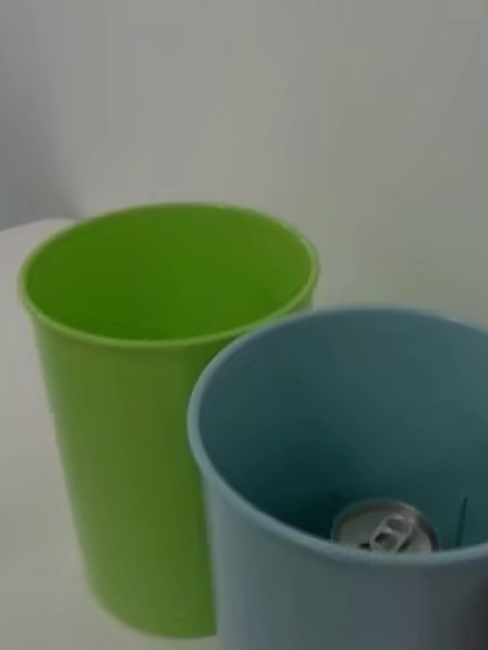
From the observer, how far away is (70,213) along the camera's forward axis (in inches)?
41.52

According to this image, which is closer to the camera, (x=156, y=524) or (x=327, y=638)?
(x=327, y=638)

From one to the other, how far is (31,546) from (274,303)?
0.796 ft

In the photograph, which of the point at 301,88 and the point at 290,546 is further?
the point at 301,88

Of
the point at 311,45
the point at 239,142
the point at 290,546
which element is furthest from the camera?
the point at 239,142

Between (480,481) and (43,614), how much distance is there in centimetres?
29.1

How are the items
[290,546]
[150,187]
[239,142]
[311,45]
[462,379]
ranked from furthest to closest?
1. [150,187]
2. [239,142]
3. [311,45]
4. [462,379]
5. [290,546]

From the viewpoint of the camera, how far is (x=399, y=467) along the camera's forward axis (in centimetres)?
43.3

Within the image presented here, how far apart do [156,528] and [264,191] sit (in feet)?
1.05

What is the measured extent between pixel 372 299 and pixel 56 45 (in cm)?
55.3

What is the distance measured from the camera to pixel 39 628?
1.672ft

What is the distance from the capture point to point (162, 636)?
19.71 inches

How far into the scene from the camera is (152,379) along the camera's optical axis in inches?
15.40

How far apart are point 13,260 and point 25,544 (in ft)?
1.46

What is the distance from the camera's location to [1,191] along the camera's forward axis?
1282 millimetres

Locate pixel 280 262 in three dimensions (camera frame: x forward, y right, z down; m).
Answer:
(0.491, 0.023, -0.038)

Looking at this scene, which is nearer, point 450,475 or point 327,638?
point 327,638

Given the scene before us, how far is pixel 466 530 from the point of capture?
1.365 feet

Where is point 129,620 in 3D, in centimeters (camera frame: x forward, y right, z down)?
(50.4, -7.0, 18.1)

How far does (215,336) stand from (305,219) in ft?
0.90

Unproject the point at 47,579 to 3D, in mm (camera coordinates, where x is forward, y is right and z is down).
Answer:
(542, -129, 167)

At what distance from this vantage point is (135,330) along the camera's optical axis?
0.55 metres

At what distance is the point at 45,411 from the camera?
695 millimetres
